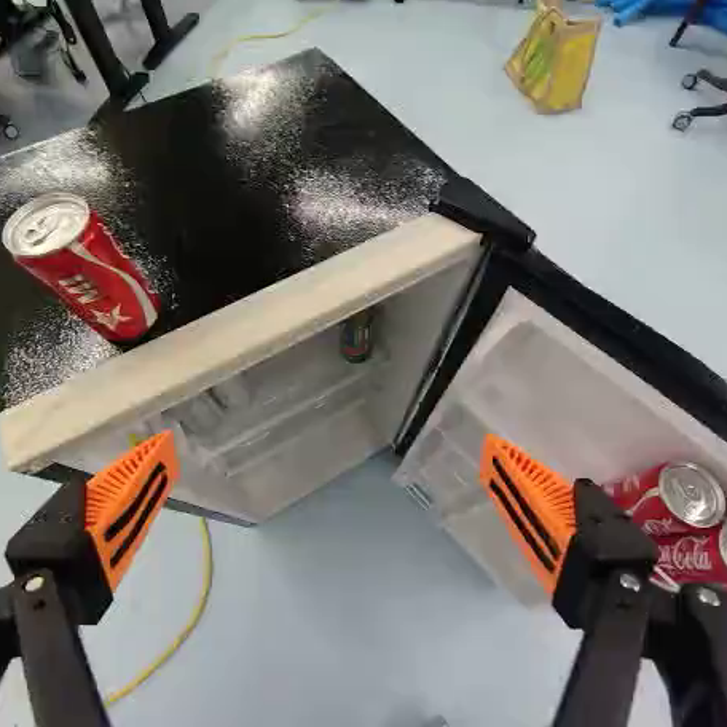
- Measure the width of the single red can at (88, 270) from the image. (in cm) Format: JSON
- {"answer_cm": 5.8}
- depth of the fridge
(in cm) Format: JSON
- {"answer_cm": 41.5}
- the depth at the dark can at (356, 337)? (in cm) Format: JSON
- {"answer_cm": 65.6}
